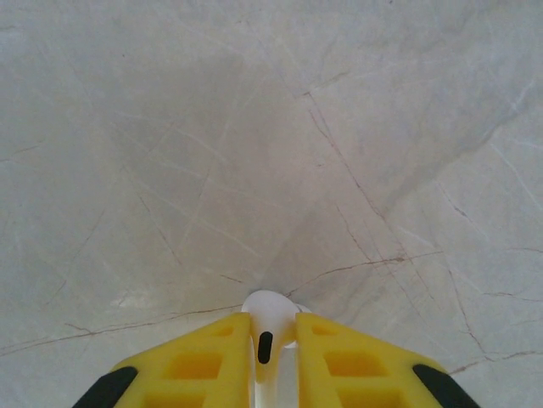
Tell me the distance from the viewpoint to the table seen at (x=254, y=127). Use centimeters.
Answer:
Approx. 8.8cm
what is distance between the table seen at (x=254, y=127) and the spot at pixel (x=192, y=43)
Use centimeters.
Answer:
Approx. 2.5cm
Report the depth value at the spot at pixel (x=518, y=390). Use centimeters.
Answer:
Approx. 12.7cm
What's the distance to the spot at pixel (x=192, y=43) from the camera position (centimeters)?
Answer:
Approx. 8.0cm
